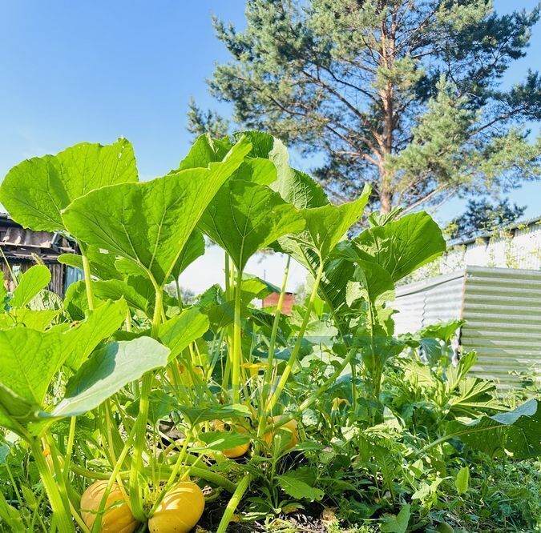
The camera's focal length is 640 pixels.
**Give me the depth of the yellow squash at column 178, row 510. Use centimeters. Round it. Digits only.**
143

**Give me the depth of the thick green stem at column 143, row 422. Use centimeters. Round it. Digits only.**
134

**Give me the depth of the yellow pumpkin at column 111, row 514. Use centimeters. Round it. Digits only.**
140

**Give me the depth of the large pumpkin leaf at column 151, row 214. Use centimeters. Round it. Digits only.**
125

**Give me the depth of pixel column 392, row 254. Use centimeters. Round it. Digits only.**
178

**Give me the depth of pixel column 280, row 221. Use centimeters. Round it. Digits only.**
148

